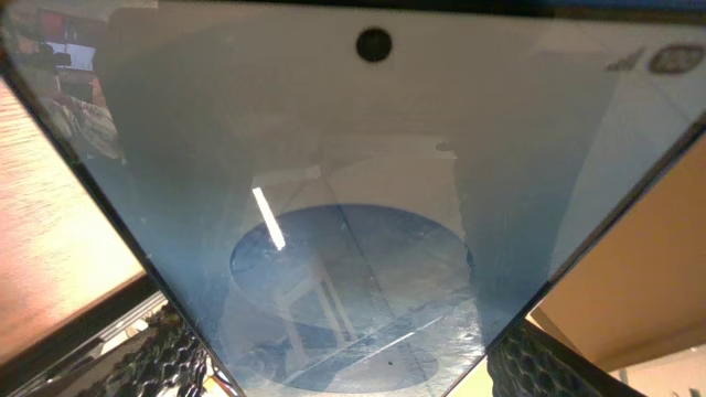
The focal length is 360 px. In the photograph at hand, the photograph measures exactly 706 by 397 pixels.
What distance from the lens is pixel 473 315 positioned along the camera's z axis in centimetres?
8.2

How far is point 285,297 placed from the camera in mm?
79

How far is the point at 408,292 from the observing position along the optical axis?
78mm

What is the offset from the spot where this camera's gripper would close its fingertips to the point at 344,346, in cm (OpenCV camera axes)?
(-0.1, 0.3, -0.5)

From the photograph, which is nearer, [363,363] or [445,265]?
[445,265]

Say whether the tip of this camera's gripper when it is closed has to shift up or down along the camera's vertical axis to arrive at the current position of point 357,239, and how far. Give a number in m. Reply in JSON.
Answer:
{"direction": "up", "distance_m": 0.026}

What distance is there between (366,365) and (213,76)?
80 mm

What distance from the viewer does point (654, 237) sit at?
70.5 centimetres

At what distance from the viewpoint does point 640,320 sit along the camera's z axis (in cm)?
77.3

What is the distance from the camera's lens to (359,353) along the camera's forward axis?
0.301 ft

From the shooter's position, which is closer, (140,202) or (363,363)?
(140,202)

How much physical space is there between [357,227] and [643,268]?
90.8 cm

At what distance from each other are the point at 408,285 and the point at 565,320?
96.7 centimetres

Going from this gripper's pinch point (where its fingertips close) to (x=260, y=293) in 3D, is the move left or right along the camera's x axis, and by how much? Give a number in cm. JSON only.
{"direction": "left", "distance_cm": 1.9}

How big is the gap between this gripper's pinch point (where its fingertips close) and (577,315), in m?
0.945

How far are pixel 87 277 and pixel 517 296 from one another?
0.918 ft

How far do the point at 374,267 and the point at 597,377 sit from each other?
1.72 inches

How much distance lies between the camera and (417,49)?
47mm

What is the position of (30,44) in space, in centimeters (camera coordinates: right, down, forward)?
(-4.2, -2.0, 4.6)

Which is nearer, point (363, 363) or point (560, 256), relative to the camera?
point (560, 256)

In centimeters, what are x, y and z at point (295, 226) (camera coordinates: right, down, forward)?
(-1.1, 0.5, 6.6)

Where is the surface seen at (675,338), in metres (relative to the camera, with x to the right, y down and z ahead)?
(0.678, 0.292, 0.747)

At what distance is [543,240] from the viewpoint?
67 mm

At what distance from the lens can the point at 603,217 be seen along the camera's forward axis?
0.208 ft
